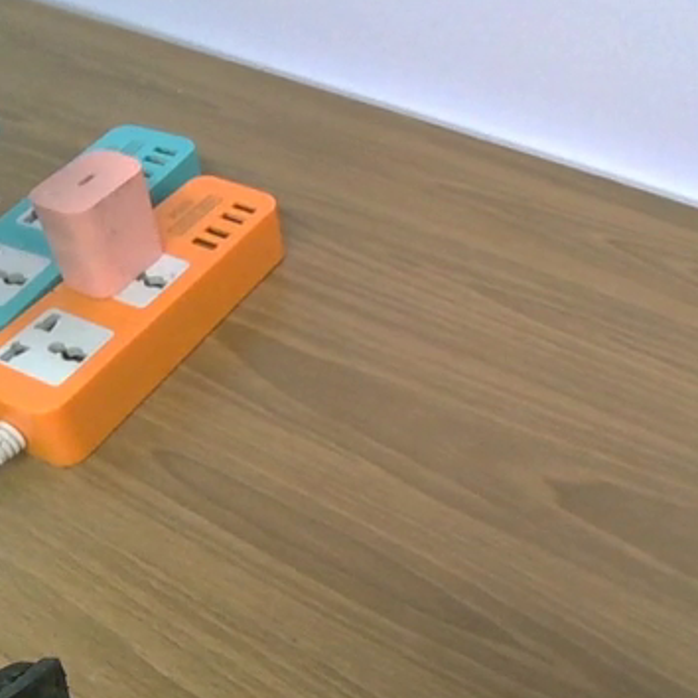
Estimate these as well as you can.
Please work out how wide the pink adapter located at (97, 223) is. If something is missing from the image, reply 'null'. -> About 43 mm.
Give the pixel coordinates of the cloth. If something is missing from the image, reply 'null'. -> null
